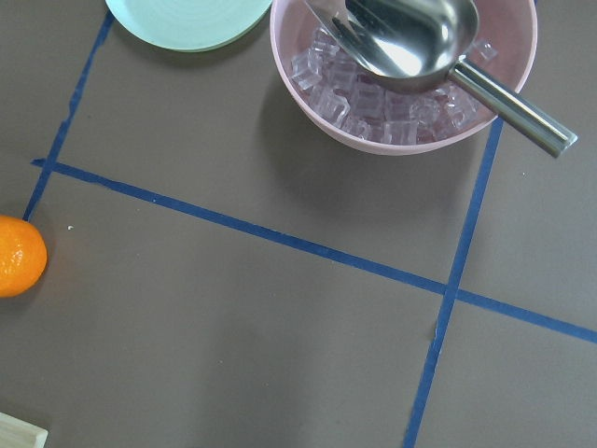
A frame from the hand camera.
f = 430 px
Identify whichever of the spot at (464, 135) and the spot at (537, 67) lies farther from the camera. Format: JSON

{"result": "spot at (537, 67)"}

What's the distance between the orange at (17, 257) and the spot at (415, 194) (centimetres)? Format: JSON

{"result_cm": 35.6}

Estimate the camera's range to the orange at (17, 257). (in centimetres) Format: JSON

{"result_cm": 36.8}

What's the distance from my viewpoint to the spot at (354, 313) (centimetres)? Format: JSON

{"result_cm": 39.2}

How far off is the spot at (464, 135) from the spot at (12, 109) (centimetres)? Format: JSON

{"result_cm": 43.1}

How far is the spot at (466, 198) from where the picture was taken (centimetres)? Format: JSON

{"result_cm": 40.2}

